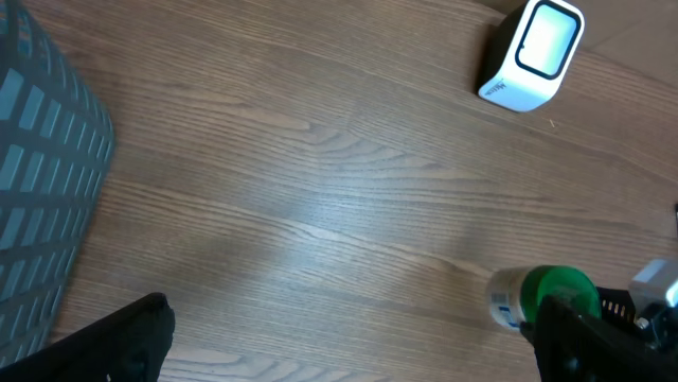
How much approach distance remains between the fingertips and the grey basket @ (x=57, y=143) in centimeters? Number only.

16

